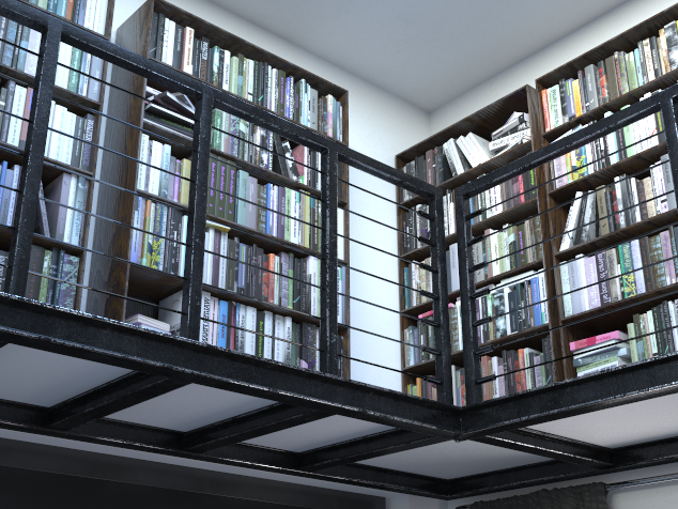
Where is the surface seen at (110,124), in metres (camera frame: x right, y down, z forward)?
(-0.90, -0.51, 3.71)

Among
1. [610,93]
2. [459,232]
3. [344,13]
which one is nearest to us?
[459,232]

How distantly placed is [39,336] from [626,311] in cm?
235

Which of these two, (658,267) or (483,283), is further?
(483,283)

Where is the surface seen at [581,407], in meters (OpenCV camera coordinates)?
(0.73, 0.46, 2.85)

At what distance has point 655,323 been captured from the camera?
3529 mm

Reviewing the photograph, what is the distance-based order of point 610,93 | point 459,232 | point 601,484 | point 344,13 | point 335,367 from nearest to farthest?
point 335,367 → point 459,232 → point 601,484 → point 610,93 → point 344,13

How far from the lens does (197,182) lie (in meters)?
2.76

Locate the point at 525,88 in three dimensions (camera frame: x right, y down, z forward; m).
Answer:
(0.85, -0.76, 4.33)

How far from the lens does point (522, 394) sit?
3.02 metres

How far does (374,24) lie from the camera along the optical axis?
4518 millimetres

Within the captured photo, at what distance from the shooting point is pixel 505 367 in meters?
4.00

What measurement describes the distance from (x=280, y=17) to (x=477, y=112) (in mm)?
1033

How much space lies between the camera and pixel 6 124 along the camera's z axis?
10.3 feet

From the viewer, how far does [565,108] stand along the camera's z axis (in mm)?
4143

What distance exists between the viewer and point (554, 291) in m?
3.94

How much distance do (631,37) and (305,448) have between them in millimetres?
2168

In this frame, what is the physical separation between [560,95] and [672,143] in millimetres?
1368

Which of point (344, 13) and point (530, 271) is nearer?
point (530, 271)

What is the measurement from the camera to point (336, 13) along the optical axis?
14.6ft

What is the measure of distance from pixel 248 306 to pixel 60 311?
1334 millimetres

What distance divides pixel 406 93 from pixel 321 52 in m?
0.58

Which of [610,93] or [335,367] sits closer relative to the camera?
[335,367]
